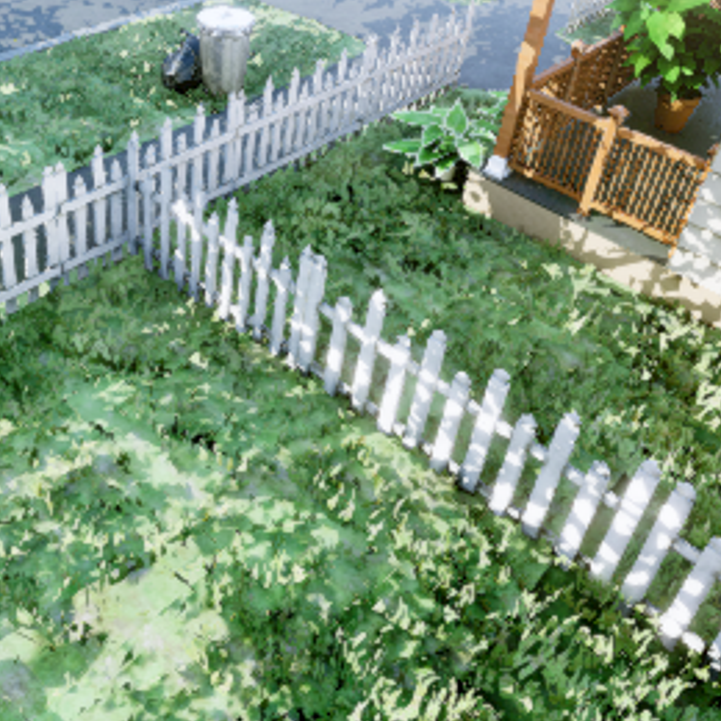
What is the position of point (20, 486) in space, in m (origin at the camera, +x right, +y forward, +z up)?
(-2.21, 5.74, -0.79)

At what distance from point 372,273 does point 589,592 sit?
314 centimetres

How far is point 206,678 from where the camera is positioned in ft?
16.7

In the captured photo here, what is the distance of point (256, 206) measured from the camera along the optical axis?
850cm

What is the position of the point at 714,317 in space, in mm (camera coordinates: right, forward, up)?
(2908, 7936, 436)

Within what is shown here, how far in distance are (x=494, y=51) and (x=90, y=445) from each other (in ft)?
28.2

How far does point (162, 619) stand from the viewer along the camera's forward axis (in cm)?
528

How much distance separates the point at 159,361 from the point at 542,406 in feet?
9.44

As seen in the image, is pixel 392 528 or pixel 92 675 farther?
pixel 392 528

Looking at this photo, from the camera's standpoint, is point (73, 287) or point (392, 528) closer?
point (392, 528)

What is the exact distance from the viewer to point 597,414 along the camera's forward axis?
6.95 meters

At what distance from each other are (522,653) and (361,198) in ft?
15.3

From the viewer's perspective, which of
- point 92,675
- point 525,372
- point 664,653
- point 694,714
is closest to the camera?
point 92,675

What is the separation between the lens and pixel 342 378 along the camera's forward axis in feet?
22.6

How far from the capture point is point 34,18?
36.9 feet

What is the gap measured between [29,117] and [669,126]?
274 inches

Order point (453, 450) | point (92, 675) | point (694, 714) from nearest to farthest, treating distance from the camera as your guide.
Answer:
point (92, 675), point (694, 714), point (453, 450)

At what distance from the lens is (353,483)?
6.19 m

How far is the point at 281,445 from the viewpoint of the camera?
20.8ft

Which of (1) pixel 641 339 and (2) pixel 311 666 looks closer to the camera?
(2) pixel 311 666

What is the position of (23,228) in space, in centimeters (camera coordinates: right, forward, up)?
(-260, 650, 101)

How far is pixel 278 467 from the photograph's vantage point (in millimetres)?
6191

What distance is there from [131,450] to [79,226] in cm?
205
